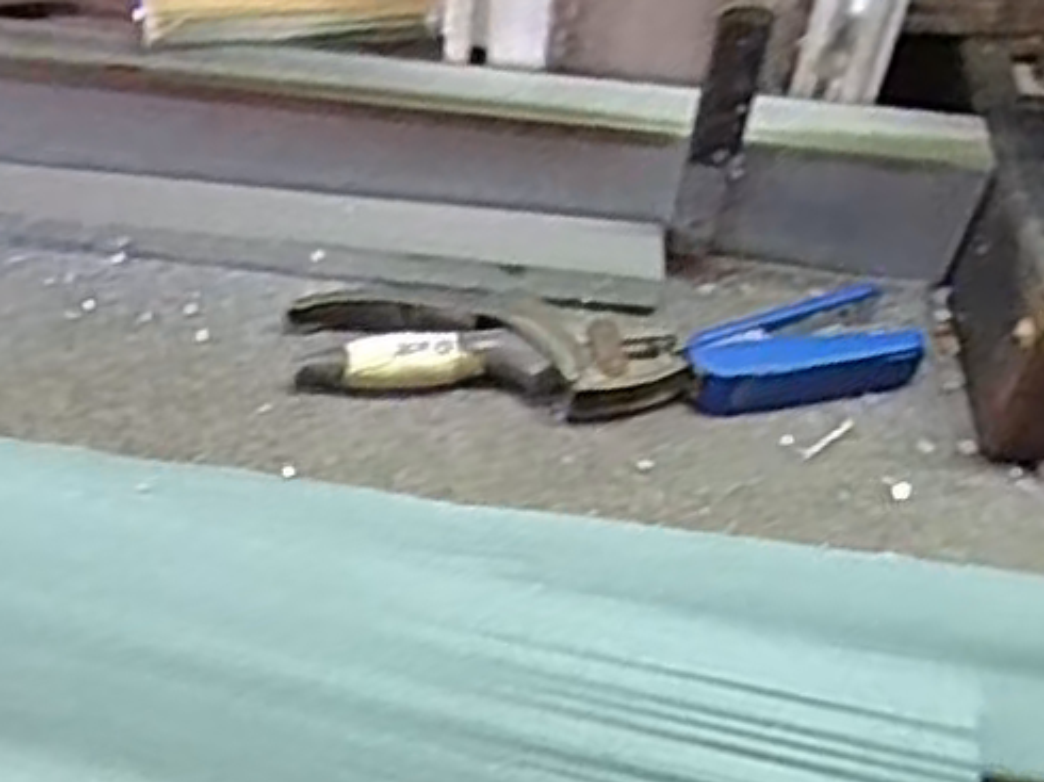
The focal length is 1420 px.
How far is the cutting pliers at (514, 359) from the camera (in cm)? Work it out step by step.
Opposite edges: (287, 324), (694, 375)
True size across the line of sight ≈ 18.8 cm
Size in the image = √((694 − 287)² + (375 − 324)²) = 410 px
Distance from the camera = focal length × true size ÷ size in the image = 1420 × 18.8 ÷ 410 = 65.1 cm
